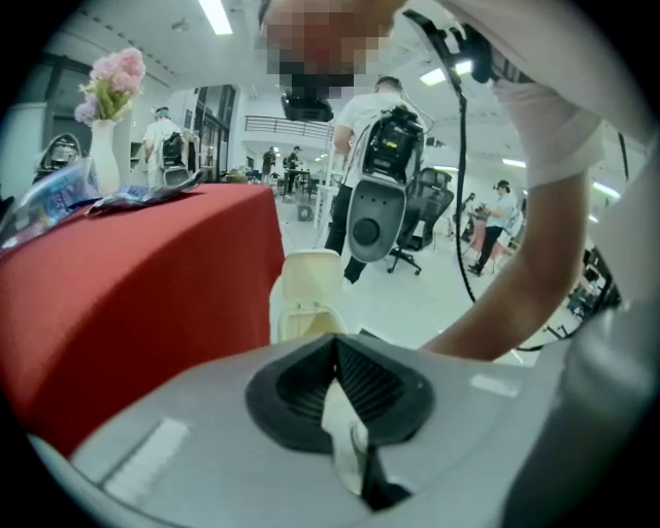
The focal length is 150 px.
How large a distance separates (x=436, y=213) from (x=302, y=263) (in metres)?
1.52

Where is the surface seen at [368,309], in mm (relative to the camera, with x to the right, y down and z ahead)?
(302, 415, 1164)

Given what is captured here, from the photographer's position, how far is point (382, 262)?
1929 mm

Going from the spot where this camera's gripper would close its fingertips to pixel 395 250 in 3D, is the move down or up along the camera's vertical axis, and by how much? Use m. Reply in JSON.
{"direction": "up", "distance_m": 0.148}

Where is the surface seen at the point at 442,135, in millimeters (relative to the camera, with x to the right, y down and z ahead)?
(2997, -3242, 2943)

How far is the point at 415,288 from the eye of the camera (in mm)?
1519

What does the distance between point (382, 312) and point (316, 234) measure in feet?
5.42

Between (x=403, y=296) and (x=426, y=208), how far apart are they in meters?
0.88

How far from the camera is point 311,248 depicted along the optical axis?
2.00 metres

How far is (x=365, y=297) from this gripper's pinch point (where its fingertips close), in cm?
125.1

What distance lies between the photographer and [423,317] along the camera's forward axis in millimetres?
1152

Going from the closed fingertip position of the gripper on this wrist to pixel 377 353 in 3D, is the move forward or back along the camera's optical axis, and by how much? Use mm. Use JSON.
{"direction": "back", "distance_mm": 35}

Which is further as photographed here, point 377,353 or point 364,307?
point 364,307

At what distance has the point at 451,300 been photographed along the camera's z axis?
4.575 feet

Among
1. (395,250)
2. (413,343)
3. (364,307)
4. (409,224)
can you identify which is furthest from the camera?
(395,250)

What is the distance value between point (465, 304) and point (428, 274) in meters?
0.60

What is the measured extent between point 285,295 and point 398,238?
1.46m

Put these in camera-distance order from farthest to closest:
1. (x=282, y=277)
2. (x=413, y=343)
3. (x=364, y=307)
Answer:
(x=364, y=307)
(x=413, y=343)
(x=282, y=277)

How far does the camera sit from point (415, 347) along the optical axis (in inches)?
34.89

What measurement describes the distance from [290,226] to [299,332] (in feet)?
7.67

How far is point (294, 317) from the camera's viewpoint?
0.52 m

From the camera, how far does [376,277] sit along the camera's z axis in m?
1.59

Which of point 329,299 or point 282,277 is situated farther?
point 329,299

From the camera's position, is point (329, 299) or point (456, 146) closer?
point (329, 299)

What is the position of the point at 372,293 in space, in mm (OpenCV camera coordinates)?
(385, 329, 1358)

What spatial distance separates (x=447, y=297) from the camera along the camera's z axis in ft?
4.72

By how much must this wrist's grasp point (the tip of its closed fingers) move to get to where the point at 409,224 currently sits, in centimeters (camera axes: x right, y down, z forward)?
(80.9, -39.1, 136.5)
